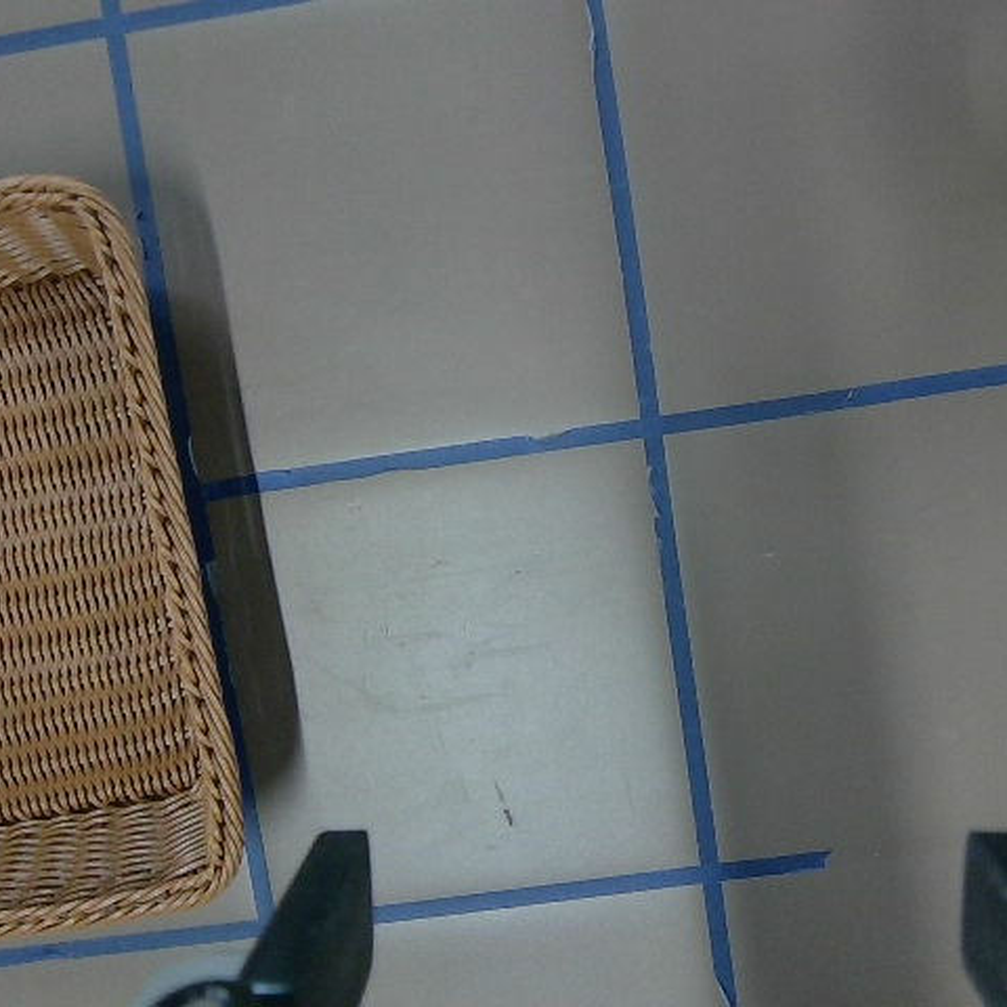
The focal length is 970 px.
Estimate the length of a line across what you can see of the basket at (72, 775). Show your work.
True size ~ 33.8 cm
Opposite edges: (74, 183), (74, 926)
Apparent size = 926 - 183 = 743 px
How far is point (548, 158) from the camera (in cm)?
48.4
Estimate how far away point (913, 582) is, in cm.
49.8
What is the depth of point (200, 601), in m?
0.45
